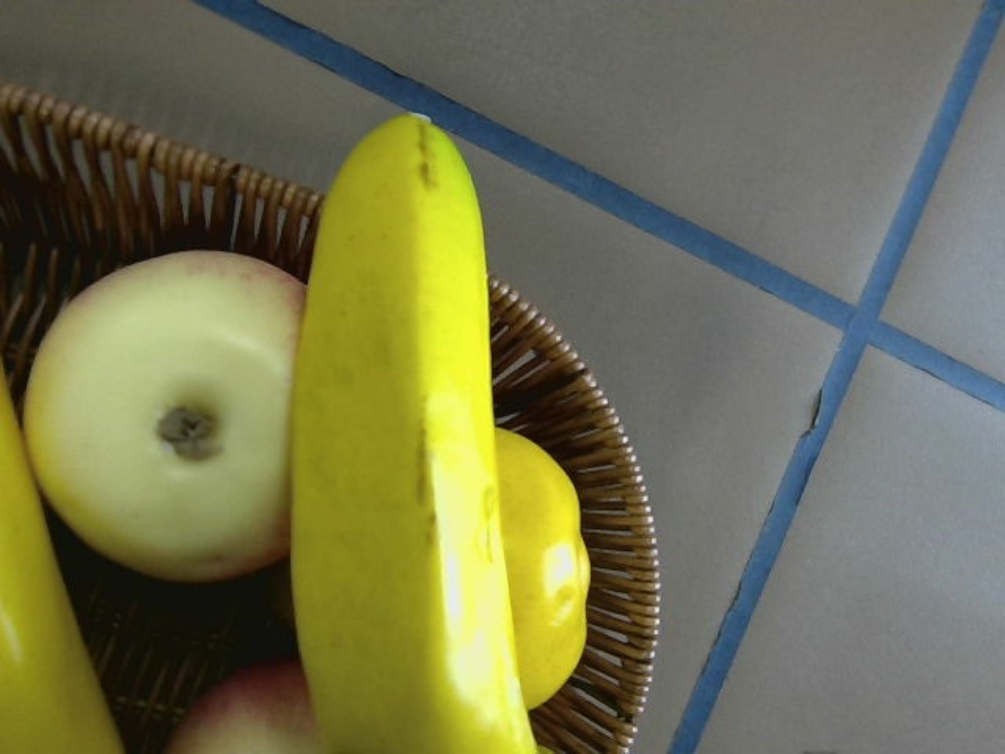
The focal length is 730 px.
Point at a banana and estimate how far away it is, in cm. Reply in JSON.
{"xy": [399, 566], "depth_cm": 13.6}
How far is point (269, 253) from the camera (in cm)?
20.4
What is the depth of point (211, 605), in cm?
22.0
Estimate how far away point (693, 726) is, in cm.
26.8
